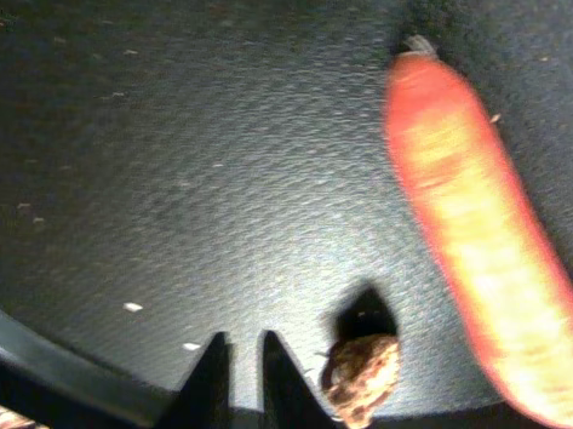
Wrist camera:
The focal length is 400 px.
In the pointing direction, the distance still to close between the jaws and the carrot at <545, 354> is 1.3cm.
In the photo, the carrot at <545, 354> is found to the right of the gripper.
